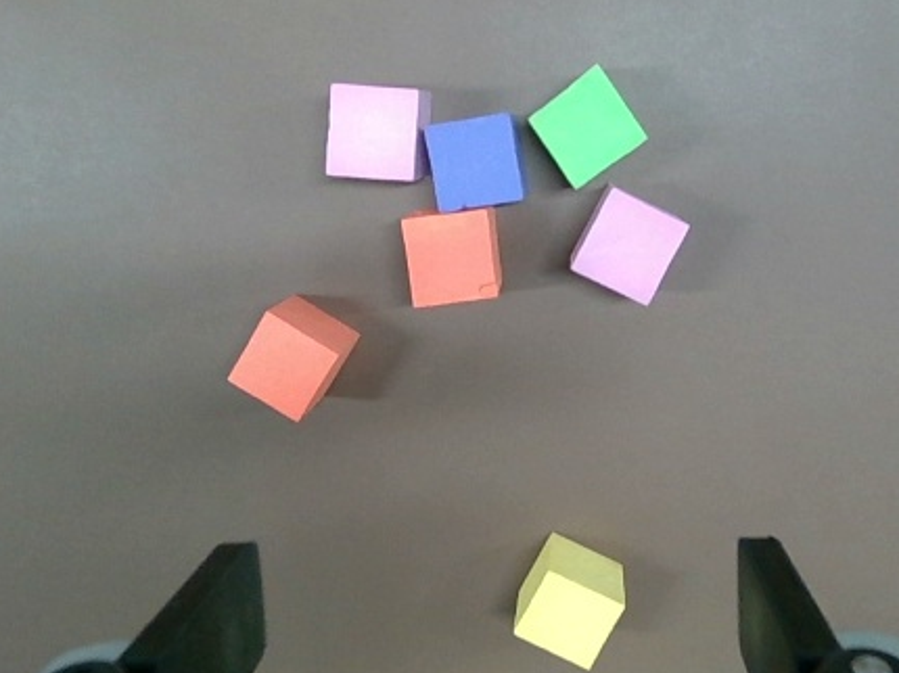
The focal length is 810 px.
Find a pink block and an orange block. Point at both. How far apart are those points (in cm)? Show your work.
Pink block: at (630, 239), depth ≈ 54.9 cm
Orange block: at (295, 350), depth ≈ 56.4 cm
Gap in the image plane ≈ 24.4 cm
Depth gap = 56.4 - 54.9 = 1.5 cm
Distance = √(gap in the image plane² + depth gap²) = √(24.4² + 1.5²) = 24.4 cm
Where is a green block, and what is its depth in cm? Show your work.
Location: (584, 124)
Opposite edges: (550, 152), (624, 100)
Apparent size = √((624 - 550)² + (152 - 100)²) = 90 px
Physical size ≈ 5.9 cm
Distance = focal length × physical size / apparent size = 810 × 5.9 / 90 = 53.1 cm
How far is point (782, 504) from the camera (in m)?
0.633
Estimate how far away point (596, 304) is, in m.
0.614
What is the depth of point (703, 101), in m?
0.588
